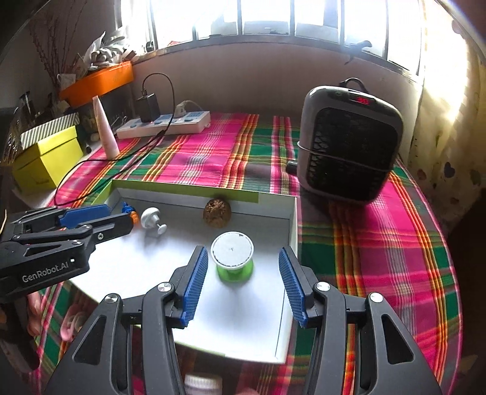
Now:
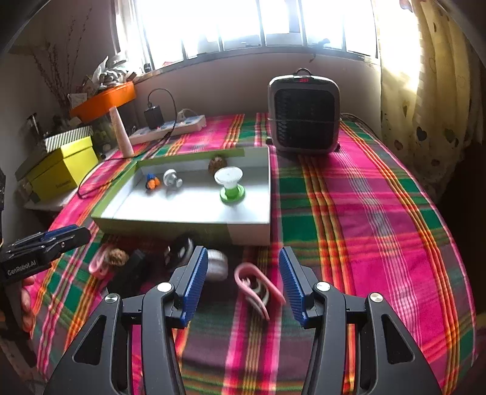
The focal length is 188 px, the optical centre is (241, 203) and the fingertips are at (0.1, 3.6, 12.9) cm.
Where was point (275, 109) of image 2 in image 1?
[313, 135]
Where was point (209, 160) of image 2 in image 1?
[206, 201]
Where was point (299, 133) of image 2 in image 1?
[338, 176]
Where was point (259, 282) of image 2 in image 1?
out of view
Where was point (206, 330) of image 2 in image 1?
out of view
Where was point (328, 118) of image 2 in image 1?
[382, 165]
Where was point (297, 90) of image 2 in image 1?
[352, 114]
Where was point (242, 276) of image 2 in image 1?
out of view
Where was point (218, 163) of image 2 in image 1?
[219, 211]
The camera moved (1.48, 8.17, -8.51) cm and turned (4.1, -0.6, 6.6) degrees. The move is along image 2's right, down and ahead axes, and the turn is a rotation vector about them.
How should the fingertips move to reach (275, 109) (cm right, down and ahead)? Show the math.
In image 1: (313, 135)
Lens distortion: too large to triangulate
Estimated depth: about 26.3 cm
Right of the camera: about 5.3 cm
Down from the camera: about -14.6 cm
From the fingertips = (right, down, depth) - fingertips = (5.3, -14.6, 26.3) - (0.1, 3.6, 12.9) = (5.2, -18.2, 13.4) cm
Would the fingertips close on that exact spot? no
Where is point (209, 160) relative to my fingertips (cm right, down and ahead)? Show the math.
In image 1: (206, 201)
Lens distortion: small
With the camera's turn undone = (206, 201) rotated by (-4.1, 0.6, -6.6) degrees = (209, 218)
Shift in y = 218 - 160 = 58 px
Pixels from centre = 218 - 203 = 15 px
Depth = (focal length * move down - pixels from centre * move ahead) / shift = (188 * 8.17 - 15 * (-8.51)) / 58 = (1535.96 - (-127.65)) / 58 = 1663.61 / 58 = 28.7 cm
Right of the camera: about -5.0 cm
Down from the camera: about -6.9 cm
From the fingertips = (right, down, depth) - fingertips = (-5.0, -6.9, 28.7) - (0.1, 3.6, 12.9) = (-5.1, -10.5, 15.8) cm
Would the fingertips close on that exact spot? no
